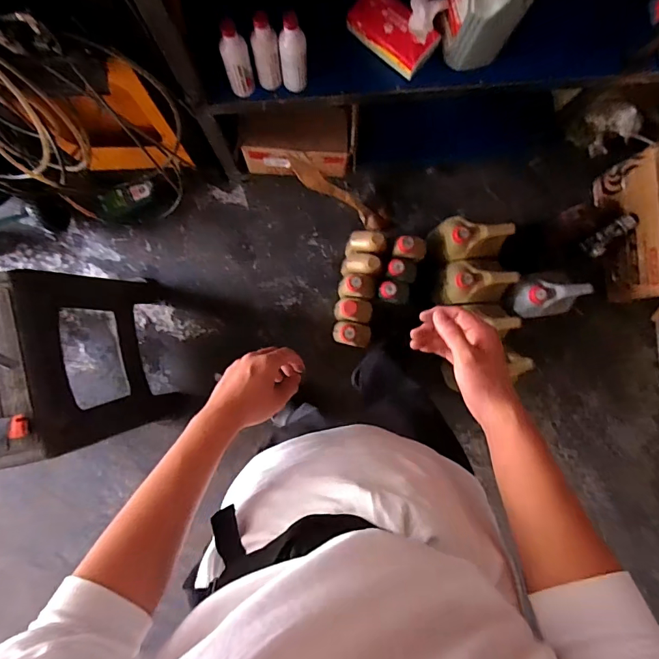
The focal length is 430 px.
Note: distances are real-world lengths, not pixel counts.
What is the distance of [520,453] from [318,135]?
3.596 feet

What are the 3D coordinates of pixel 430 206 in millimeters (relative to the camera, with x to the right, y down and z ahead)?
(361, -441, 1526)

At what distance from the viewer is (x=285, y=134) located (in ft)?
4.007

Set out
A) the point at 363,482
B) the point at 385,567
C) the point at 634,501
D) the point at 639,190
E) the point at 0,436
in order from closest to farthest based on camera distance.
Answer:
the point at 385,567 → the point at 363,482 → the point at 0,436 → the point at 639,190 → the point at 634,501

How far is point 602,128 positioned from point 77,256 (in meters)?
1.720

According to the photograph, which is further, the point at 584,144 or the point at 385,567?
the point at 584,144

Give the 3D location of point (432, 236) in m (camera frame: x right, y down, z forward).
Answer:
(0.346, -0.314, 1.437)

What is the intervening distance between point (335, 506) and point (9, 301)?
74.0 centimetres

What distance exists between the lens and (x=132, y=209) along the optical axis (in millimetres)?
1352

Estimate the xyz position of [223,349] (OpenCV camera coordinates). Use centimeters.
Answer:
(-35.5, 6.6, 143.4)

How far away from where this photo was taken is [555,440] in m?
1.433

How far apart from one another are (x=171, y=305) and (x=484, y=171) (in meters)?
1.161

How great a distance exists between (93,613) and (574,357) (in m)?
1.525

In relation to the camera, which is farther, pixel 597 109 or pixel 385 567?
pixel 597 109

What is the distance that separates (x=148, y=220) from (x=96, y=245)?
19.1cm

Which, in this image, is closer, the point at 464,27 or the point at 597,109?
the point at 464,27

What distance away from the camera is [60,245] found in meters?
1.359

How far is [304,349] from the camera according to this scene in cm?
140.9

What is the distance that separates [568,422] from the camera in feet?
4.746

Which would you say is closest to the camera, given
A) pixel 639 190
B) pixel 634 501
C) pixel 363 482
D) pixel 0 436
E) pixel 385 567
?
pixel 385 567

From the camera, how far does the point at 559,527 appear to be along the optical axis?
38.8 cm

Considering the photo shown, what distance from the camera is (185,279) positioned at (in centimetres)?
141.0

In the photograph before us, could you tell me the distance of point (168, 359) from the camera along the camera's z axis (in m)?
1.400
